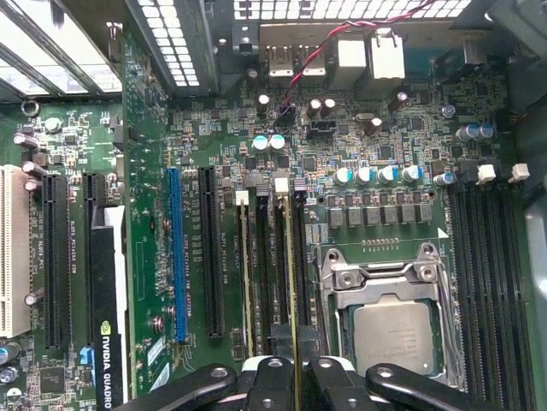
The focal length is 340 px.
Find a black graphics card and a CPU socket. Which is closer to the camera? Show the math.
Black graphics card: pixel (107, 343), depth ~ 11.4 cm
CPU socket: pixel (393, 330), depth ~ 18.4 cm
Depths: 11.4 < 18.4
Closer: black graphics card
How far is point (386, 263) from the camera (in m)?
0.19
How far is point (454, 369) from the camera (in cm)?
18.8
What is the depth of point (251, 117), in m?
0.20
